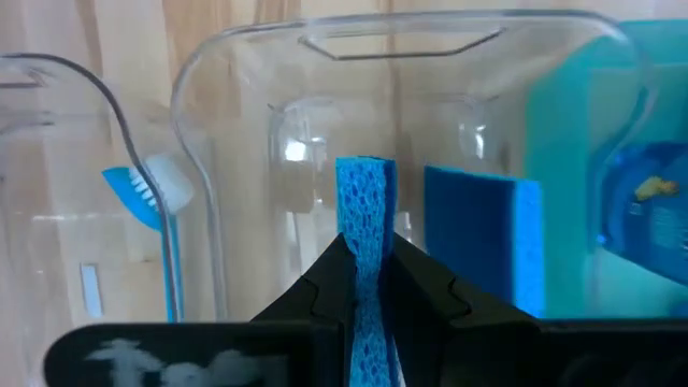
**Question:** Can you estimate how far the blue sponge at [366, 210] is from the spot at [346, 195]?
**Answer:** The distance of the spot at [346, 195] from the blue sponge at [366, 210] is about 6 millimeters.

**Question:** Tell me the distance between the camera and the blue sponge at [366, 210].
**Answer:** In this image, the depth of the blue sponge at [366, 210] is roughly 90 millimeters.

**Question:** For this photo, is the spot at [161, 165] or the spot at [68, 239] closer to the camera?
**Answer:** Measured from the camera, the closer of the spot at [161, 165] and the spot at [68, 239] is the spot at [161, 165].

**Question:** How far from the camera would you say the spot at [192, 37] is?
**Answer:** From the lens, the spot at [192, 37] is about 221 millimeters away.

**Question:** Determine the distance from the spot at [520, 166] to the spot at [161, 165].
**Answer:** Measured point to point, the spot at [520, 166] and the spot at [161, 165] are 226 millimeters apart.

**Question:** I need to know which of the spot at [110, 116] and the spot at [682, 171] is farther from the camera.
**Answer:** In this photo, of the spot at [110, 116] and the spot at [682, 171], the more distant one is the spot at [110, 116].

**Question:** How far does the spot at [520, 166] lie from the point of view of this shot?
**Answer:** Looking through the camera, the spot at [520, 166] is about 229 millimeters away.

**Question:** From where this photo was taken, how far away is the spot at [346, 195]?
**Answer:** The estimated depth of the spot at [346, 195] from the camera is 91 millimeters.

